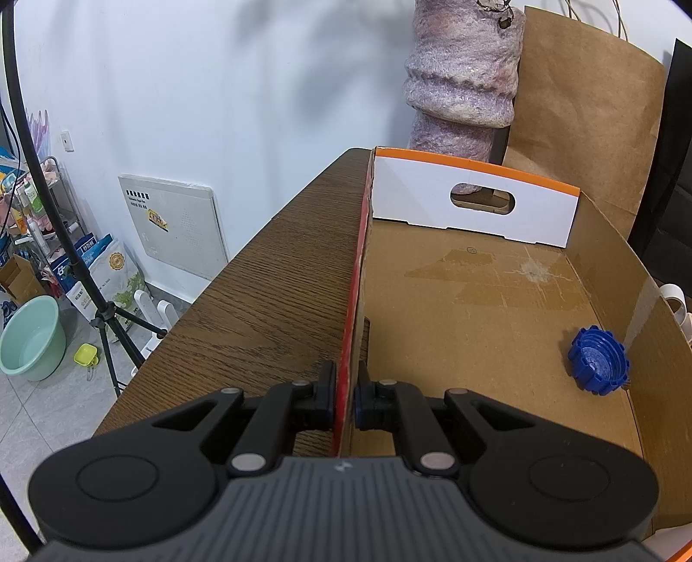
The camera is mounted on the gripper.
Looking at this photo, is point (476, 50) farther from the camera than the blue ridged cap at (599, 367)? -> Yes.
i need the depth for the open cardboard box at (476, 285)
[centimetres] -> Approx. 25.2 centimetres.
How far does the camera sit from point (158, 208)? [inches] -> Approx. 31.0 inches.
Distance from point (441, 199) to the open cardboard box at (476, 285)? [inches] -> Approx. 3.6 inches.
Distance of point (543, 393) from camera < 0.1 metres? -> No.
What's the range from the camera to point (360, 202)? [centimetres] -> Approx. 34.0 centimetres.
